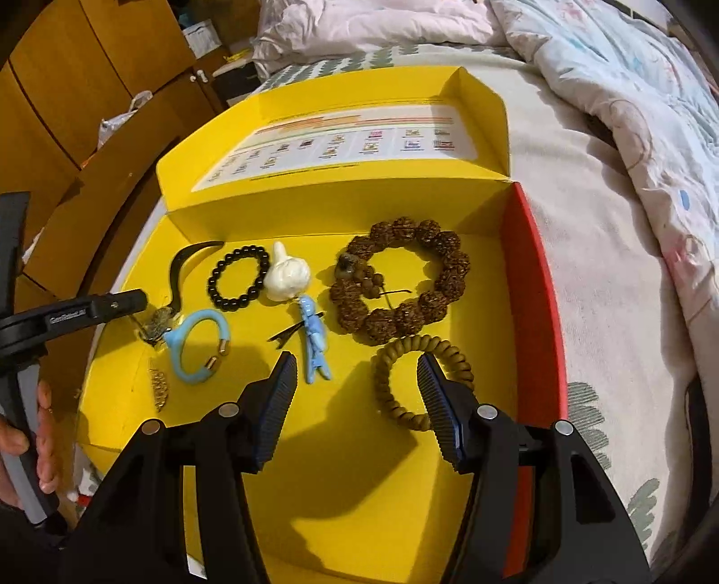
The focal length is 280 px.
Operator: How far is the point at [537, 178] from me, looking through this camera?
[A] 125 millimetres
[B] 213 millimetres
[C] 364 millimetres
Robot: B
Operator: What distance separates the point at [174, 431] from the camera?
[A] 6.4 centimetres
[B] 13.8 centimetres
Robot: A
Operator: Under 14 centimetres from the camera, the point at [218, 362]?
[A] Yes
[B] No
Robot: B
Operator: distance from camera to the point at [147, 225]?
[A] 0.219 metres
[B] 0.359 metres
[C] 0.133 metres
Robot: B
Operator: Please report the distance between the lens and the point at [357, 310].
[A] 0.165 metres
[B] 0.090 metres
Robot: A
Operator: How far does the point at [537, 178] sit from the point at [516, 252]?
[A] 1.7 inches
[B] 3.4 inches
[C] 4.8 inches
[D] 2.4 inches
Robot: C
